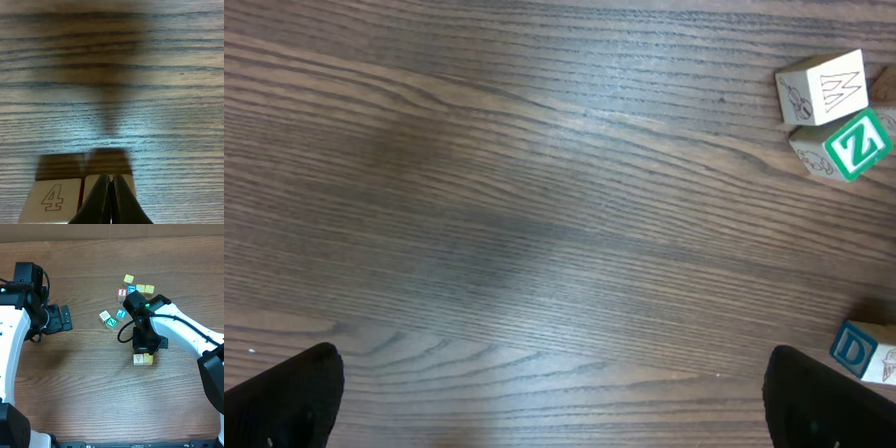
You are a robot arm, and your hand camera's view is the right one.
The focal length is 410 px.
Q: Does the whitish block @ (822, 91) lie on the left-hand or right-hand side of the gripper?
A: right
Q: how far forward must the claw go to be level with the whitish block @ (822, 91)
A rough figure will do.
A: 15 cm
